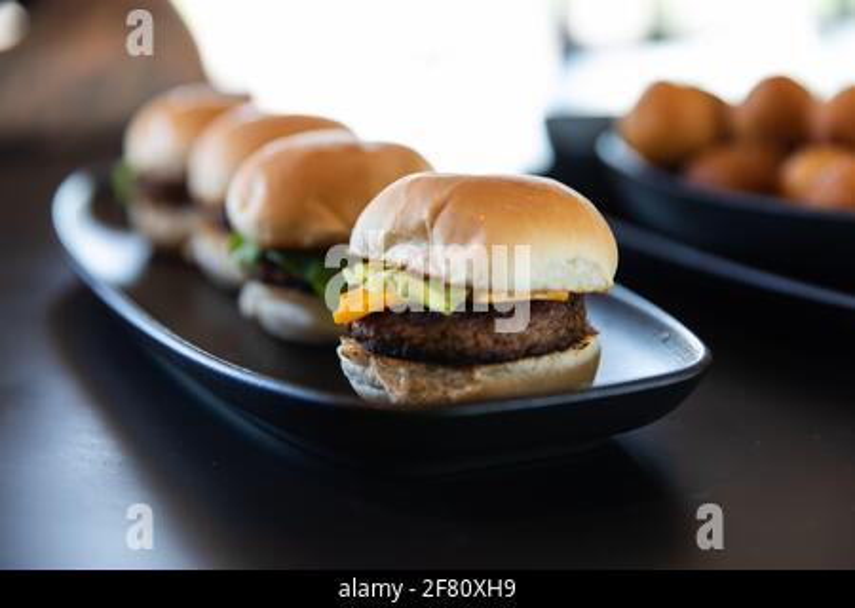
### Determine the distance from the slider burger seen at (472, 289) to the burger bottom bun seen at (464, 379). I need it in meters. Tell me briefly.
Around 0.025 m, point to point.

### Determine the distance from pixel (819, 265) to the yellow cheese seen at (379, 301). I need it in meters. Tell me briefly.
Around 0.182 m, point to point.

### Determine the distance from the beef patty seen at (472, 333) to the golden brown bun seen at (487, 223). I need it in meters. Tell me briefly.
Around 0.031 m, point to point.

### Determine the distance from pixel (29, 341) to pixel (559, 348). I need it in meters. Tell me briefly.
Around 0.199 m, point to point.

